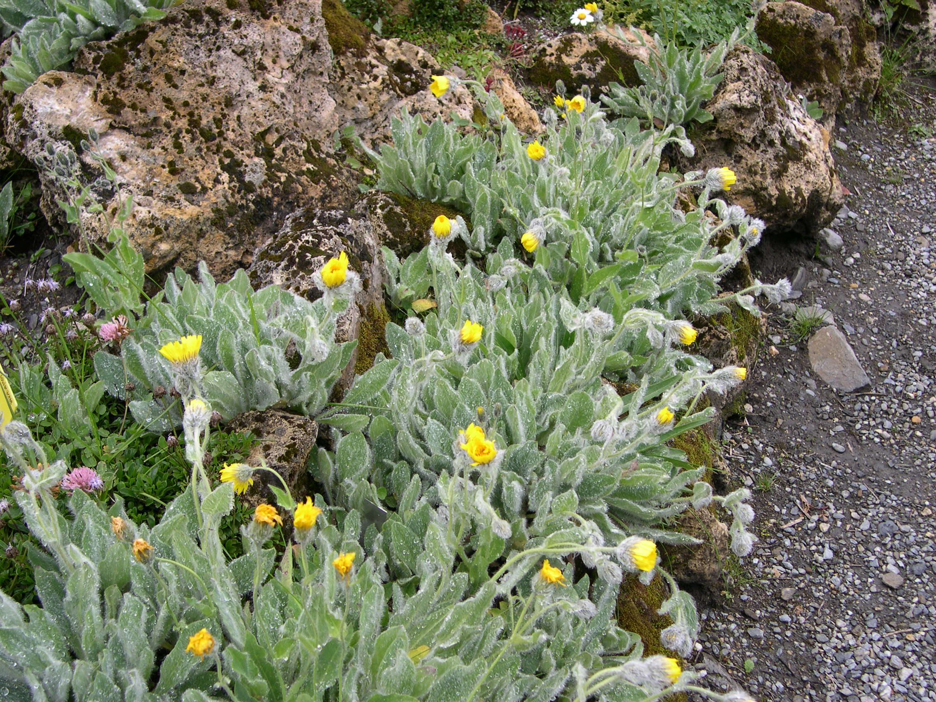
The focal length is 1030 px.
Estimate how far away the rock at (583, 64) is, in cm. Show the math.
Edge pixels: (529, 71), (647, 55)
True size ≈ 21.5 cm
Size in the image = √((647 - 529)² + (71 - 55)²) = 119 px
Depth = focal length × true size / size in the image = 1030 × 21.5 / 119 = 186.1 cm
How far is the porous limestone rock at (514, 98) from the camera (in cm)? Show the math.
Edge pixels: (490, 71), (537, 134)
True size ≈ 13.0 cm
Size in the image = √((537 - 490)² + (134 - 71)²) = 79 px
Depth = focal length × true size / size in the image = 1030 × 13.0 / 79 = 169.5 cm
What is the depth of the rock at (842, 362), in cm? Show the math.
Edge pixels: (816, 331), (851, 391)
True size ≈ 11.2 cm
Size in the image = √((851 - 816)² + (391 - 331)²) = 69 px
Depth = focal length × true size / size in the image = 1030 × 11.2 / 69 = 167.2 cm
